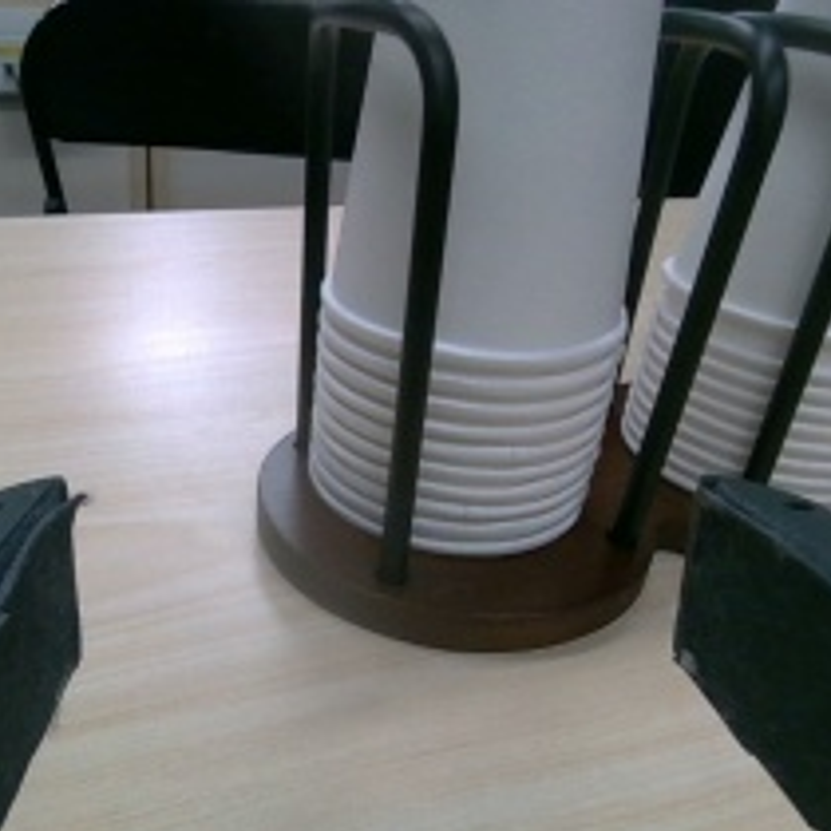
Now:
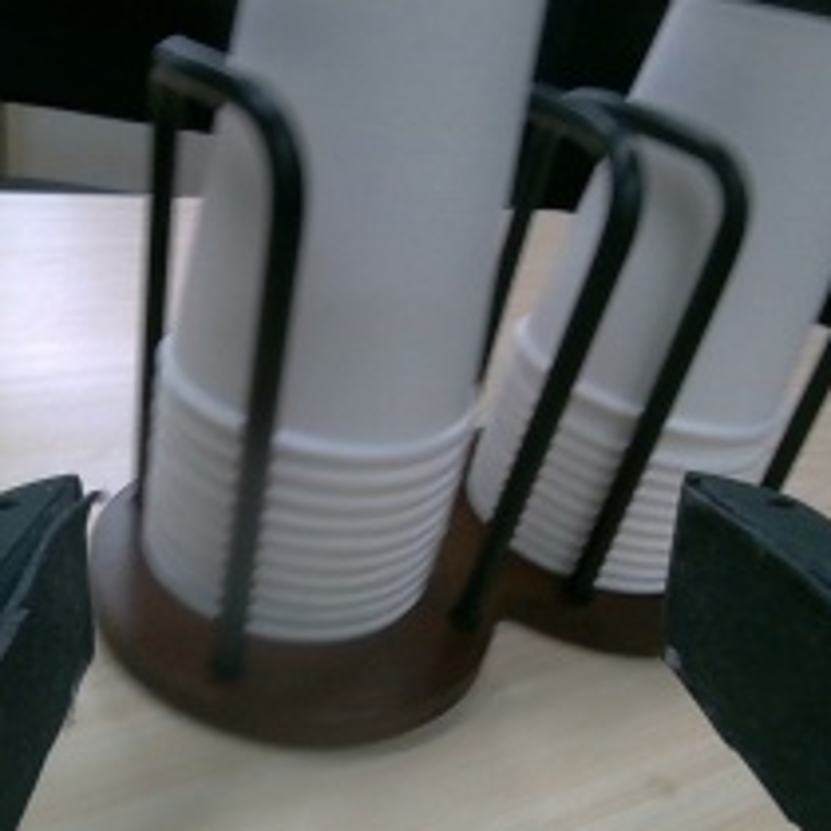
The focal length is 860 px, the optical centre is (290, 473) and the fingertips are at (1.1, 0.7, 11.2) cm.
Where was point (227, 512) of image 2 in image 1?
[389, 428]
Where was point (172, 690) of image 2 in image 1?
[341, 598]
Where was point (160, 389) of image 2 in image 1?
[321, 323]
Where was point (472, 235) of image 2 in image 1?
[616, 141]
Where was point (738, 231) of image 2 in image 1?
out of view
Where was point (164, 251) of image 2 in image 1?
[324, 205]
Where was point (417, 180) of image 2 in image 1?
[562, 87]
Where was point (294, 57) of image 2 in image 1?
out of view
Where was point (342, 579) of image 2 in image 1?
[501, 490]
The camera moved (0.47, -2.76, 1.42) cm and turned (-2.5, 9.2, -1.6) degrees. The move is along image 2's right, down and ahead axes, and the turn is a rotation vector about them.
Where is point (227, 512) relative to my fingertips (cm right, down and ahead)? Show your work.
Same point in image 1: (389, 428)
Lens distortion: small
With the camera's turn undone = (389, 428) rotated by (2.5, -9.2, 1.6) degrees = (252, 391)
Shift in y = 391 − 512 = -121 px
Pixels from centre = 391 − 473 = -82 px
Depth = (focal length × move down − pixels from centre × move ahead) / shift = (860 × (-2.76) − (-82) × 1.42) / (-121) = (-2373.6 − (-116.44)) / (-121) = -2257.16 / (-121) = 18.7 cm
Right of the camera = (x − centre x) × depth / focal length = (227 − 290) × 18.7 / 860 = -1.4 cm
Down from the camera = (y − centre y) × depth / focal length = (512 − 473) × 18.7 / 860 = 0.8 cm
Offset = (right, down, depth) − fingertips = (-1.4, 0.8, 18.7) − (1.1, 0.7, 11.2) = (-2.5, 0.1, 7.5) cm
Between the fingers? no
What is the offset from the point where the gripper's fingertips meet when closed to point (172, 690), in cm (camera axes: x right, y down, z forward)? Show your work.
Same point in image 1: (341, 598)
Lens distortion: small
With the camera's turn undone = (341, 598) rotated by (2.5, -9.2, 1.6) degrees = (200, 560)
Shift in y = 560 − 690 = -130 px
Pixels from centre = 560 − 473 = 87 px
Depth = (focal length × move down − pixels from centre × move ahead) / shift = (860 × (-2.76) − 87 × 1.42) / (-130) = (-2373.6 − 123.54) / (-130) = -2497.14 / (-130) = 19.2 cm
Right of the camera = (x − centre x) × depth / focal length = (172 − 290) × 19.2 / 860 = -2.6 cm
Down from the camera = (y − centre y) × depth / focal length = (690 − 473) × 19.2 / 860 = 4.8 cm
Offset = (right, down, depth) − fingertips = (-2.6, 4.8, 19.2) − (1.1, 0.7, 11.2) = (-3.7, 4.1, 8.0) cm
Between the fingers? no
